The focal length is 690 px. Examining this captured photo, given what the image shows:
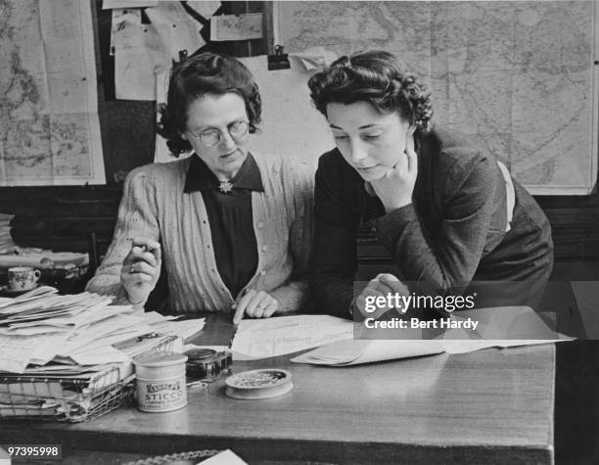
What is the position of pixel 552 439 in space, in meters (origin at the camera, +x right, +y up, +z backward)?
(0.27, -0.22, -0.74)

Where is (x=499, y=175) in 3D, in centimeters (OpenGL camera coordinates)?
(40, 11, -137)

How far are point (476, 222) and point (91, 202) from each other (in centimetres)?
129

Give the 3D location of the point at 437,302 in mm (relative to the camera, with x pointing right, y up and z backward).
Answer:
(263, -134, -1308)

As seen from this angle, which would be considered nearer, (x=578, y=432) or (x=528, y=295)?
(x=528, y=295)

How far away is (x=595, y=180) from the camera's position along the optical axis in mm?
1800

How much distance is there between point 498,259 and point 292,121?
78 centimetres

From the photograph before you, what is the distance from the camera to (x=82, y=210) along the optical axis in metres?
2.14

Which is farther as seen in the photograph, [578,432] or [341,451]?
[578,432]

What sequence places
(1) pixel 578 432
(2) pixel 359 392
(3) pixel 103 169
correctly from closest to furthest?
(2) pixel 359 392 < (1) pixel 578 432 < (3) pixel 103 169

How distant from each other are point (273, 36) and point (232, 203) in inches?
23.5

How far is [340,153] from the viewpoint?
1474mm

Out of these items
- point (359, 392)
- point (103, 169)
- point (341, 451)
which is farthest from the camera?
point (103, 169)

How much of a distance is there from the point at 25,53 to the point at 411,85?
1361 mm

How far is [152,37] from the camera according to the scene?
2025 millimetres

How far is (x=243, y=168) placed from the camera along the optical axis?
5.24 ft

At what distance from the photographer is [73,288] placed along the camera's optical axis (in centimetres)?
202

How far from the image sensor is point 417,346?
1.06 metres

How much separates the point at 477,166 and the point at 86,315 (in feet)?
2.48

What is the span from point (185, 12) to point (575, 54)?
108 centimetres

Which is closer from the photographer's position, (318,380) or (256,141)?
(318,380)

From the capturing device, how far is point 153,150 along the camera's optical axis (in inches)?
81.4

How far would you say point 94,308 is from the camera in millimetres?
1002
